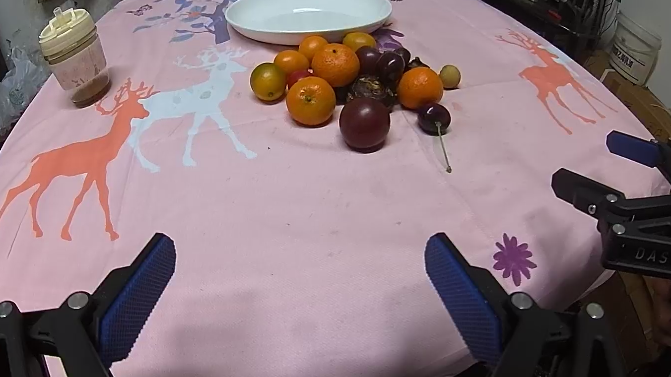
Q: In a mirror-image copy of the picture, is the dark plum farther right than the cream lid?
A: no
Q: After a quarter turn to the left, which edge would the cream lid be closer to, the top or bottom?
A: bottom
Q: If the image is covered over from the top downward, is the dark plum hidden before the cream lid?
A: no
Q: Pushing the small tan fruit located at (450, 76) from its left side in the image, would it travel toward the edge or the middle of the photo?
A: the edge
